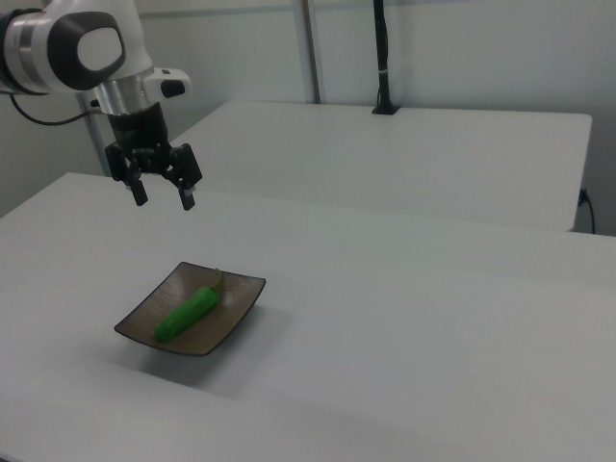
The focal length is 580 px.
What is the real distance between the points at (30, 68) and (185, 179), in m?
0.254
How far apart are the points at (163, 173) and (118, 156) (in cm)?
8.7
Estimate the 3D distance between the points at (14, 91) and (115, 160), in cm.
18.5
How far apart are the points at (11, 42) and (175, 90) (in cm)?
21.2
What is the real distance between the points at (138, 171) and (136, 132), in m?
0.099
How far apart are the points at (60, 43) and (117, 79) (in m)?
0.112
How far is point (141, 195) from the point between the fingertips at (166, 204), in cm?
4.6
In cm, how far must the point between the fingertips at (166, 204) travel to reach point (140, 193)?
4.7
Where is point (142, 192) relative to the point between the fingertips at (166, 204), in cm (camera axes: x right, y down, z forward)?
-4.0, -2.1, 1.3
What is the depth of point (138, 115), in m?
0.821
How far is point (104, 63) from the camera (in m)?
0.713
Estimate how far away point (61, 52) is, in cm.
67.1
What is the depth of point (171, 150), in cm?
85.1
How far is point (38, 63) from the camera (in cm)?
67.9
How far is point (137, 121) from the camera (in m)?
0.816
